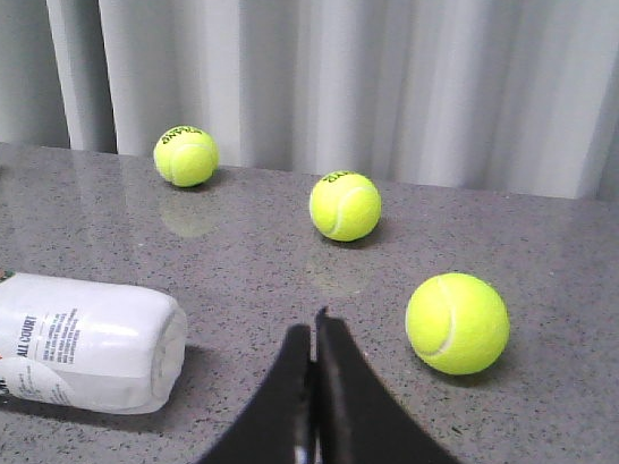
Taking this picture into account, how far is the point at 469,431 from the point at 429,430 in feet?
0.08

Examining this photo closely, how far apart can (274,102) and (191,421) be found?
42.0cm

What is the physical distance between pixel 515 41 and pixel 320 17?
213 millimetres

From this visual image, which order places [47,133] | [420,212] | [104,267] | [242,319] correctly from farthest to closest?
[47,133] → [420,212] → [104,267] → [242,319]

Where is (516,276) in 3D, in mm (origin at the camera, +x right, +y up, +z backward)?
(182, -39, -496)

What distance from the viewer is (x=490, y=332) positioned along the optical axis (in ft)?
1.17

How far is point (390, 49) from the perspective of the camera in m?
0.62

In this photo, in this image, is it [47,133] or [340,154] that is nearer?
[340,154]

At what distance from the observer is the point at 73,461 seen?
317 mm

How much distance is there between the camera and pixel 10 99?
0.71 metres

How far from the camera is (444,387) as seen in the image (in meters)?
0.38

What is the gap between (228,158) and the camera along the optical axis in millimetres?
687

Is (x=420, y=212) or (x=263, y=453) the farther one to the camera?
(x=420, y=212)

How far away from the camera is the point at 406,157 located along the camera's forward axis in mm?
684

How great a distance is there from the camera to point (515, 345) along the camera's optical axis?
1.361 ft

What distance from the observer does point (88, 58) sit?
2.194ft

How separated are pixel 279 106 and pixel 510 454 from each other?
0.47 m

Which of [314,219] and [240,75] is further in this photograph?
[240,75]

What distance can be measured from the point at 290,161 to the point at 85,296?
424 mm

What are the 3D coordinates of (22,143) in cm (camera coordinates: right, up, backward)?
(-37.9, 11.7, -73.7)

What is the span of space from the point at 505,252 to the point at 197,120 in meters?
0.40

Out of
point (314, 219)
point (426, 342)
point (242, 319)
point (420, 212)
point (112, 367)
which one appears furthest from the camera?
point (420, 212)

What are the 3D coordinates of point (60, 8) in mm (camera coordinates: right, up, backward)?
(-281, 253, -626)
